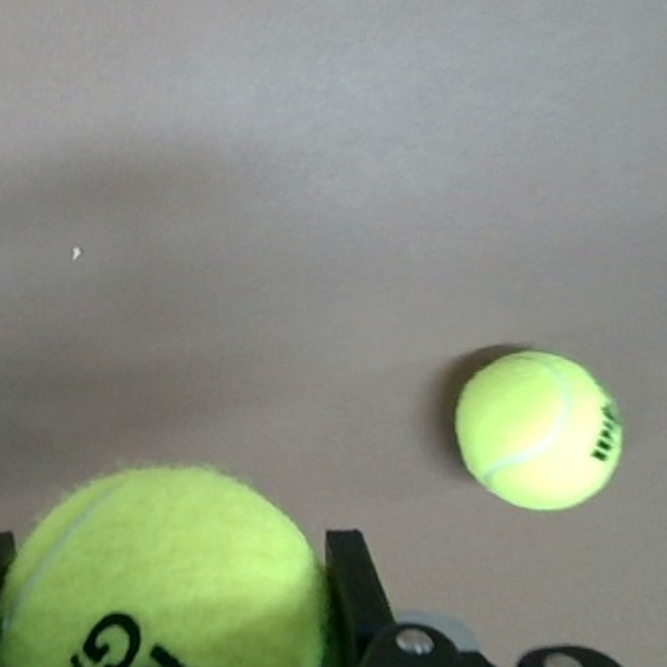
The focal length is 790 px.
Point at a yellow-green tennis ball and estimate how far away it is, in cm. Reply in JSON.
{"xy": [536, 425], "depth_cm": 31.9}
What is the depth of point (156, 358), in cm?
36.9
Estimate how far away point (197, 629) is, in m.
0.12
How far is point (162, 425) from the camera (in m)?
0.37
